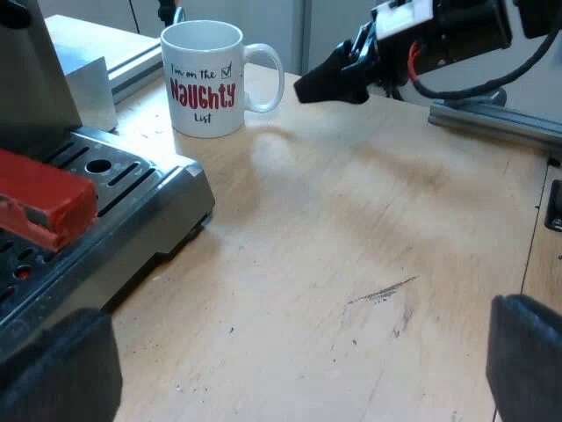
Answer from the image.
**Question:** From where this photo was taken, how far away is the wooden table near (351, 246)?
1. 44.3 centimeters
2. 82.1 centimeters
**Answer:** 1

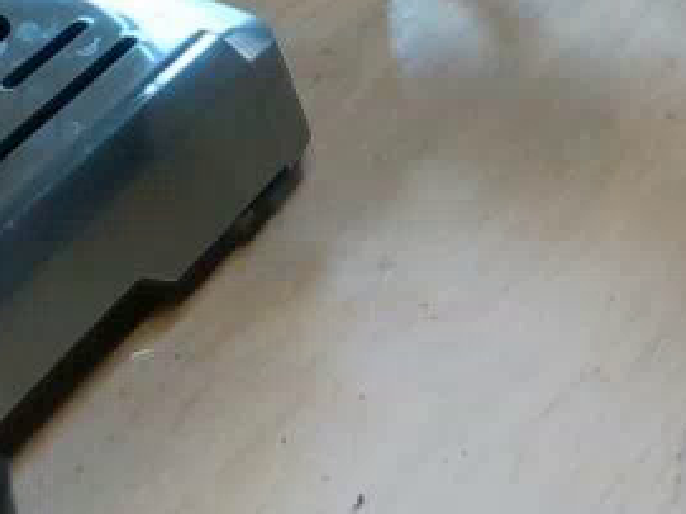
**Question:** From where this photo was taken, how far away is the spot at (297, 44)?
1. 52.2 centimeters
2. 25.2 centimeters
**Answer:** 1

